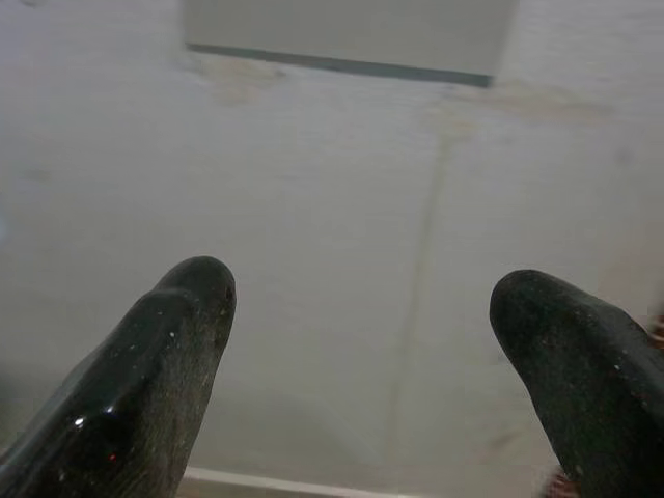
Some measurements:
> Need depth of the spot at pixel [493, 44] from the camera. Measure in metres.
0.406 meters
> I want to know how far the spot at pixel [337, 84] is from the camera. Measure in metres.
0.430 meters
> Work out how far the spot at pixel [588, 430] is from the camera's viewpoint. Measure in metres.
0.070 meters
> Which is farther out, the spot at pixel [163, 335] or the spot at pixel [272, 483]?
the spot at pixel [272, 483]
